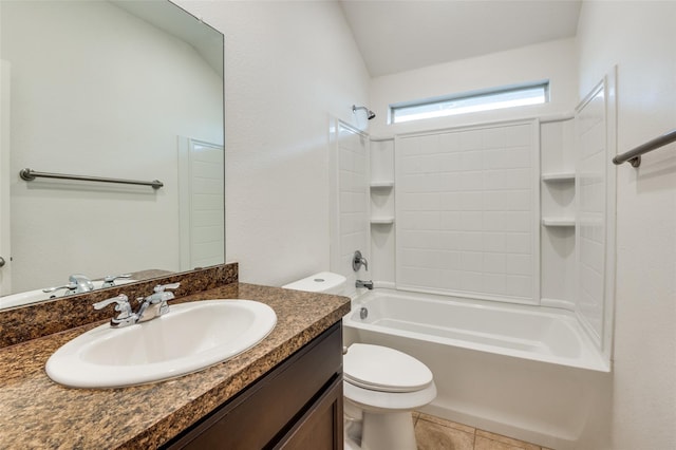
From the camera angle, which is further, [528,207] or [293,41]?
[528,207]

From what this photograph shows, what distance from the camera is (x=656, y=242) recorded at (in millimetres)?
1059

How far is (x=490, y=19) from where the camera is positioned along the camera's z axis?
2.20 meters

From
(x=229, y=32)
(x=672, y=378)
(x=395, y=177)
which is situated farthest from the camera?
(x=395, y=177)

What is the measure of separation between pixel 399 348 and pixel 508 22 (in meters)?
2.35

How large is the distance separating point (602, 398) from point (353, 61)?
8.60 feet

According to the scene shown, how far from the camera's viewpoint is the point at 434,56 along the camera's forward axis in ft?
8.27

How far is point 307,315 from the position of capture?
0.86 meters

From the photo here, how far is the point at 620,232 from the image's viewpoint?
137 cm

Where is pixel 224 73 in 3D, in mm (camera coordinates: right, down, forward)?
(-480, -641, 1311)

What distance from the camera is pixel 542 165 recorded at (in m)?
2.30

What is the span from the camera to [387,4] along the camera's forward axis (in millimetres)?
2232

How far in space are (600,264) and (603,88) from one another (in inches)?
35.5

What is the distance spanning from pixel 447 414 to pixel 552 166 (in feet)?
6.13

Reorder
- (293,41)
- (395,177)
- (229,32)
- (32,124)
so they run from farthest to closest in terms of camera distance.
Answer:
(395,177)
(293,41)
(229,32)
(32,124)

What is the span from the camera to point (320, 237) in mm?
2023

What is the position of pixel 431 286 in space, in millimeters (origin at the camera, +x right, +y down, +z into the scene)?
(802, 530, 2658)

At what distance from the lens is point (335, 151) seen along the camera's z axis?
7.16ft

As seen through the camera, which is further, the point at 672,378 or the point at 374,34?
the point at 374,34

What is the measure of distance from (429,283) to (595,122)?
5.15 feet

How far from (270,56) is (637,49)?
5.16ft

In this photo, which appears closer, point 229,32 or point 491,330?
point 229,32

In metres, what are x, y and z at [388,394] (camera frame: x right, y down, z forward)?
(0.23, 0.76, 1.40)
